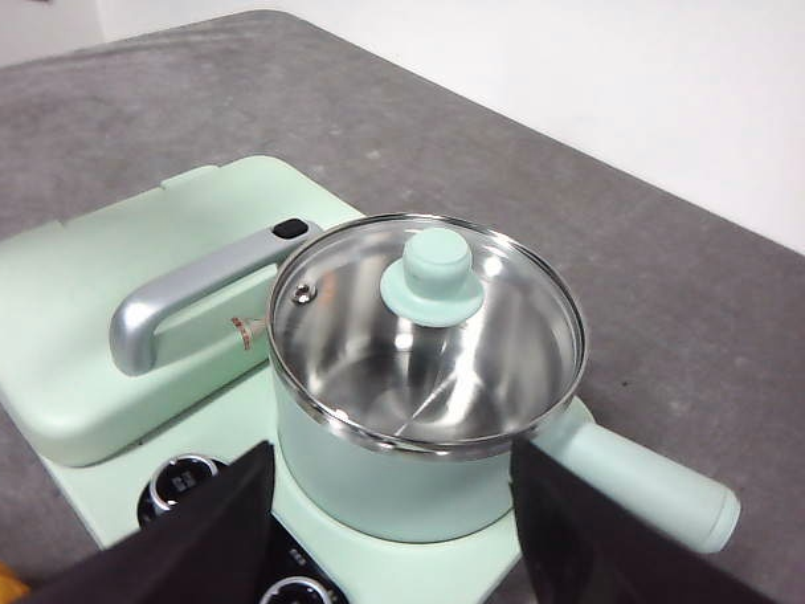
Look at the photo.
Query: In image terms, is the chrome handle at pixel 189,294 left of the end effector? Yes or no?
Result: yes
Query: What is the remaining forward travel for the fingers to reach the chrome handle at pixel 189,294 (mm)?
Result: 201 mm along the approach axis.
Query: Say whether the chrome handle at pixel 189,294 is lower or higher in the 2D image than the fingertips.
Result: The chrome handle at pixel 189,294 is higher in the 2D image.
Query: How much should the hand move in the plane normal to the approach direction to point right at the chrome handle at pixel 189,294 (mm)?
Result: Move the gripper 109 mm to the left and 34 mm down.
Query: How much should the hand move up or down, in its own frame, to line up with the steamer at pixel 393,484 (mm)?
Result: In the gripper's frame, the vertical correction needed to align with the steamer at pixel 393,484 is 94 mm down.
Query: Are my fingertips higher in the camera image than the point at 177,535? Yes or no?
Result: Yes.
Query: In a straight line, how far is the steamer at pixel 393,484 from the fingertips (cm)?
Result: About 15.0 cm.
